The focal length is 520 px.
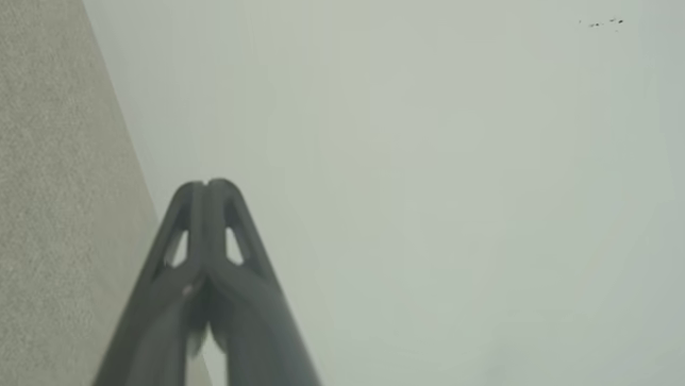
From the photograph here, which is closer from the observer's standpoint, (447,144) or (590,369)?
(447,144)

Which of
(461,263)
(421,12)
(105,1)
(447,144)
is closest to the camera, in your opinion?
(105,1)

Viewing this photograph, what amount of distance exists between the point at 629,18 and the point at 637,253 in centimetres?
41.2

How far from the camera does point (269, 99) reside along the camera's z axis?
2.092 ft

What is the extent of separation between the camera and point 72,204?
290mm

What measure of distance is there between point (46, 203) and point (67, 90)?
0.084 m

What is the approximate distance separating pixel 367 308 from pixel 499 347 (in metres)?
0.274

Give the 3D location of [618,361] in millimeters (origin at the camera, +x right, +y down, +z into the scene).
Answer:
(502, 309, 1104)

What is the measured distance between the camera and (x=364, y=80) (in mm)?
645

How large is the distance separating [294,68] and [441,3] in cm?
17.8

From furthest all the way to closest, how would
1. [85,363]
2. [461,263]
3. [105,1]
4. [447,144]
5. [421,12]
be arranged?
[461,263]
[447,144]
[421,12]
[105,1]
[85,363]

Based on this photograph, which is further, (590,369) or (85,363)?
(590,369)

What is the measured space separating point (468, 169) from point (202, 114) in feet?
1.211

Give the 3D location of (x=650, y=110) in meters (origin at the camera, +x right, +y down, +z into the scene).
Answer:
(0.386, -0.108, 0.747)

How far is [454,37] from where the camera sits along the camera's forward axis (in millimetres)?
633

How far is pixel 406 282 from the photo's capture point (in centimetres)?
89.3

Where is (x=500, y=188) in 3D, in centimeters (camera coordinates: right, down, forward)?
(21.5, -0.8, 79.6)

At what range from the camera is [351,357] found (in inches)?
39.52

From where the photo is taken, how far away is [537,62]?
2.215 feet

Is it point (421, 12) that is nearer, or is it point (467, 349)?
point (421, 12)

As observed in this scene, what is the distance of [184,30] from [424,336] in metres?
0.689

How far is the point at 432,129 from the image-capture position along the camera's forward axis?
710 millimetres

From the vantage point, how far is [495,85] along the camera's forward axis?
2.251 feet
